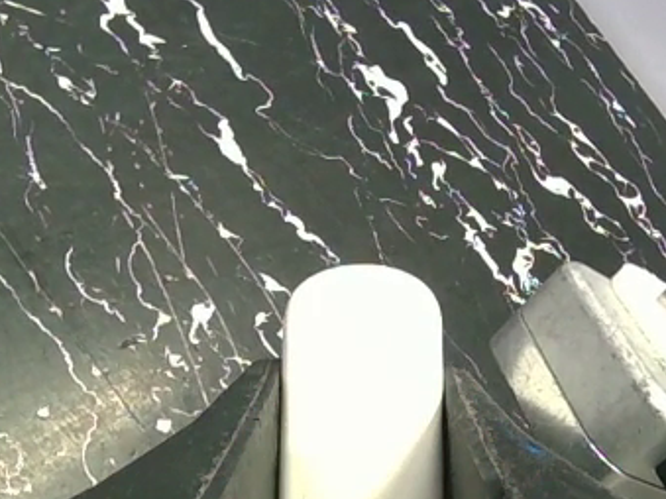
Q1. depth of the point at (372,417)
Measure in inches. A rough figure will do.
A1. Maybe 5 in.

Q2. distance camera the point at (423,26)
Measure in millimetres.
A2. 534 mm.

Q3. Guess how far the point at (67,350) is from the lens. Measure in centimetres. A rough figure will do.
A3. Roughly 33 cm.

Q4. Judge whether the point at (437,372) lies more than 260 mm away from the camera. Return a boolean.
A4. false

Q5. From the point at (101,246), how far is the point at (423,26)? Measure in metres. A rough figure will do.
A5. That's roughly 0.29 m.

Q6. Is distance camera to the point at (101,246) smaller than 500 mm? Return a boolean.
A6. true

